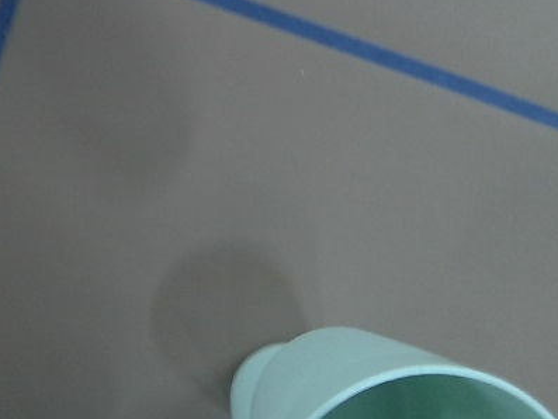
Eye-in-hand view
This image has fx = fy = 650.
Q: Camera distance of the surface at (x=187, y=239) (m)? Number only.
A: 0.349
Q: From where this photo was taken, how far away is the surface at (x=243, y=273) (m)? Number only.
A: 0.360
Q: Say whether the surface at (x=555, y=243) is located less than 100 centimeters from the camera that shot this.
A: yes
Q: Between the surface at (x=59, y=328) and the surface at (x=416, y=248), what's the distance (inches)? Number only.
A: 8.0
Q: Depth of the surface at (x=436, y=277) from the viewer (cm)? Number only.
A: 38.9
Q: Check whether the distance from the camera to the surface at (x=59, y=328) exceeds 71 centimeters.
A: no
